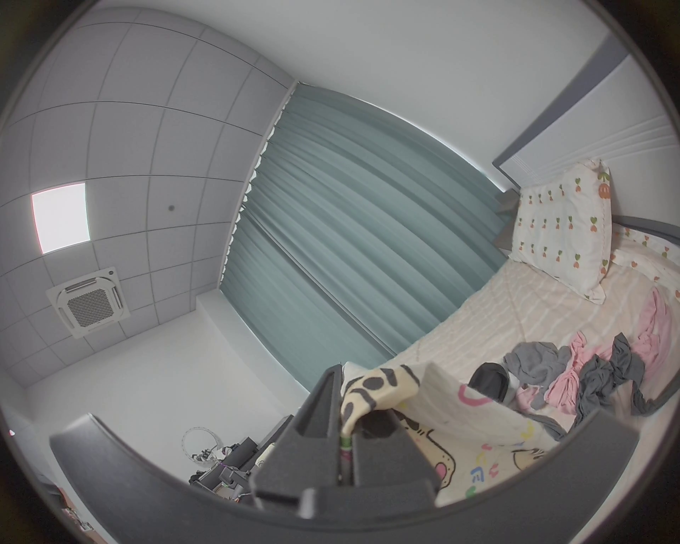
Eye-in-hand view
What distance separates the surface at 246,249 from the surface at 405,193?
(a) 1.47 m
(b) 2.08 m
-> (b)
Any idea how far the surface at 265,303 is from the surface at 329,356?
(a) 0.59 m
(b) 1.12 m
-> (b)
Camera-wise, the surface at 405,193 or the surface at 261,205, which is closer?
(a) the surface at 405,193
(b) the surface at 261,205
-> (a)
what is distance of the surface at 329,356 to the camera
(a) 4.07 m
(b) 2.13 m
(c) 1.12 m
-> (b)
